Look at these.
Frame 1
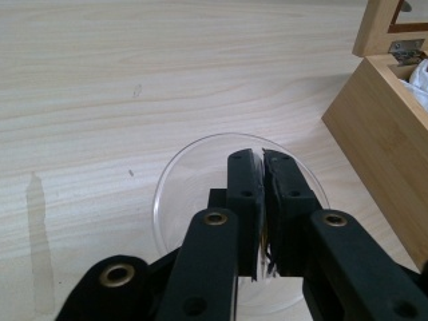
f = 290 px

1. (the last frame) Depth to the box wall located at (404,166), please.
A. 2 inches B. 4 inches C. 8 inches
C
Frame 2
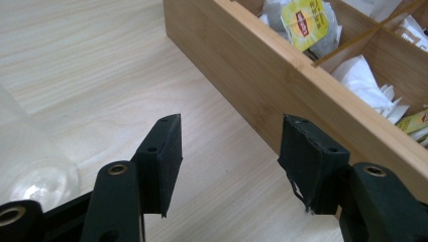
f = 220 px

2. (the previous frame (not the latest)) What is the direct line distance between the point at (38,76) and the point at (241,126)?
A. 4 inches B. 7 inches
B
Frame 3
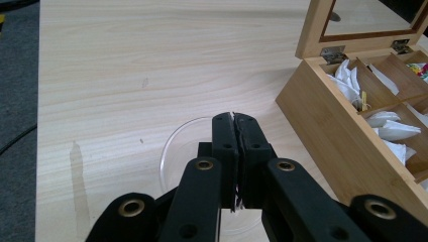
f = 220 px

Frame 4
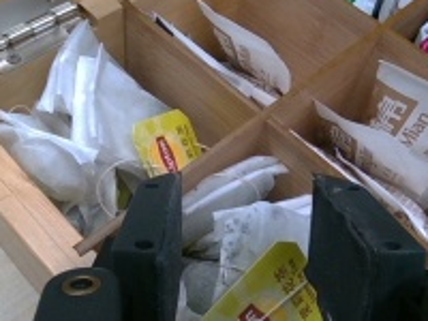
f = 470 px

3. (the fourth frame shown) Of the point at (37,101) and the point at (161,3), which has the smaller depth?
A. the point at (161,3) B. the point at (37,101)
B
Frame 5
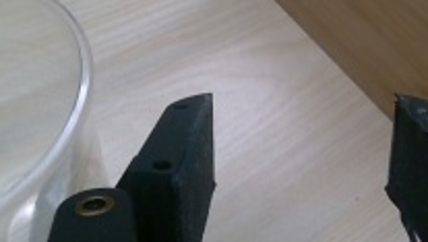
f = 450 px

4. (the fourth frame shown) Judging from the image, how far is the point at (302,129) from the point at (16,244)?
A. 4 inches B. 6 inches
A
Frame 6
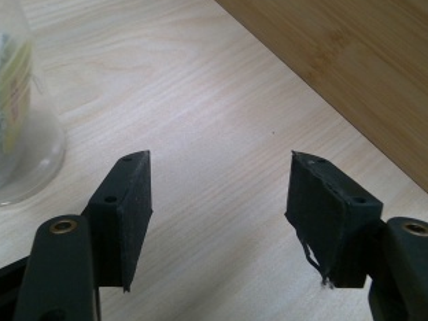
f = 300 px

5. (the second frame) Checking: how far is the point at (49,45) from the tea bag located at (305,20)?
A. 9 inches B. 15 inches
A
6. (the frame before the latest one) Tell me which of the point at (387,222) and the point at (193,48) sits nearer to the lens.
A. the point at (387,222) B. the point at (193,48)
A
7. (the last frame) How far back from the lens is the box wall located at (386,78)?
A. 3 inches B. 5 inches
B
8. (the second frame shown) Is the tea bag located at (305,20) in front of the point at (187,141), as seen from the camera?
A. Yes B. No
A
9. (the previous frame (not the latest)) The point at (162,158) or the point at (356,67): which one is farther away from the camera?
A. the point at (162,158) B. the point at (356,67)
B
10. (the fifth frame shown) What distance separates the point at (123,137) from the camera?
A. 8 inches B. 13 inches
A
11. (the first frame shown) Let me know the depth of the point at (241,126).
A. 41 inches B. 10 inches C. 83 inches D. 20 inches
B
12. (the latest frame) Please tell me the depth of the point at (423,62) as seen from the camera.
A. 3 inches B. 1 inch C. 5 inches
C
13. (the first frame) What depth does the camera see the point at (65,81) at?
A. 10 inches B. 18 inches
A
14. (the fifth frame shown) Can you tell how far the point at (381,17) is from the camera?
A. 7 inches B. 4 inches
A
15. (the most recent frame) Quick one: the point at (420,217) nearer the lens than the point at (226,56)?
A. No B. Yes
B
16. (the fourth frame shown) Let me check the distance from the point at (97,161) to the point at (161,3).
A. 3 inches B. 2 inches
A
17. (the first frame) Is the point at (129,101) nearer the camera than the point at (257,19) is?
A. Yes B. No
A
